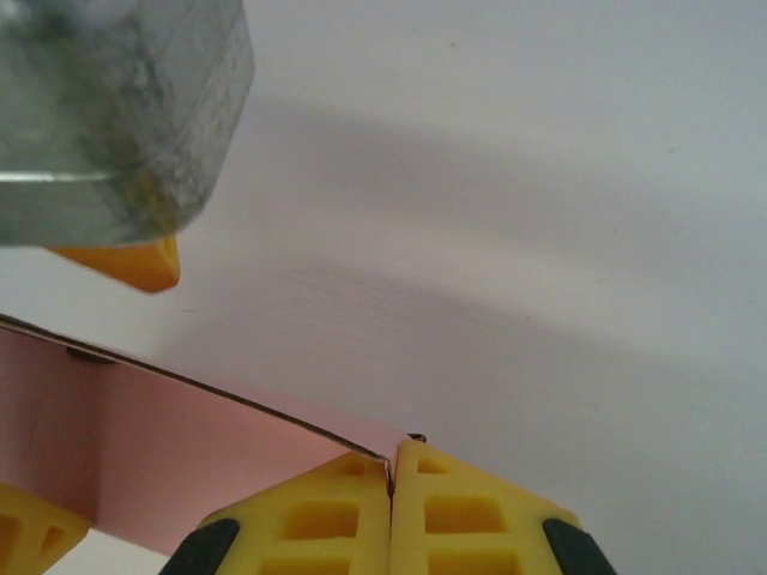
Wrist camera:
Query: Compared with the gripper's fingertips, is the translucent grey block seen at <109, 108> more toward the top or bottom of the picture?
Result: top
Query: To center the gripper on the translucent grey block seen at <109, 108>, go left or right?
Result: left
